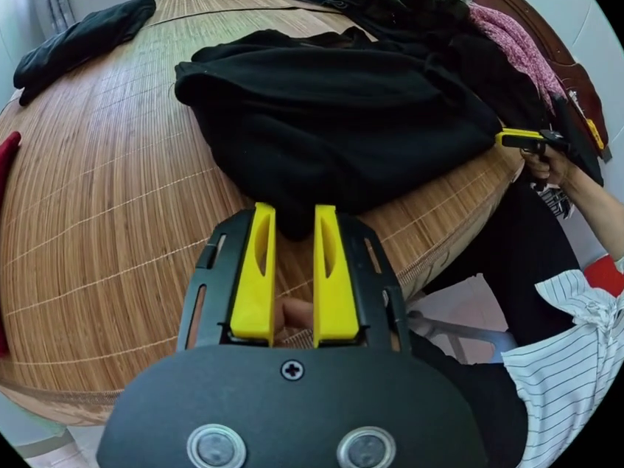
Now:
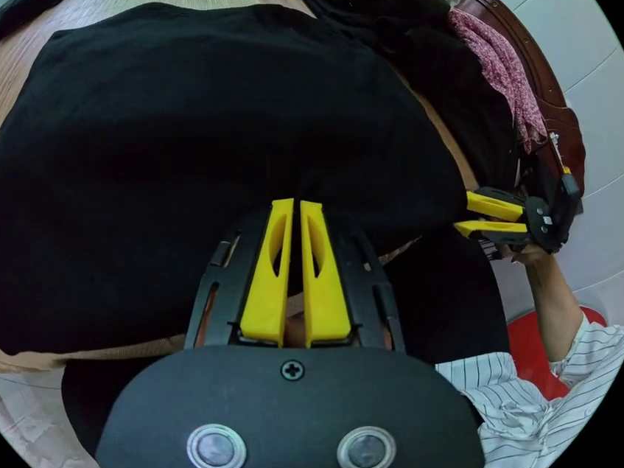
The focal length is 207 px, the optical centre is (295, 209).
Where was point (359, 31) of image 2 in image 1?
[411, 47]
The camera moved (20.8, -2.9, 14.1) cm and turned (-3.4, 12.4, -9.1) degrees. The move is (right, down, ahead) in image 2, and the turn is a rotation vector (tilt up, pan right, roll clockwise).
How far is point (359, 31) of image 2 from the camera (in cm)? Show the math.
Match in image 1: (411, 47)
Lens distortion: too large to triangulate
Depth by eye ≈ 48.0 cm
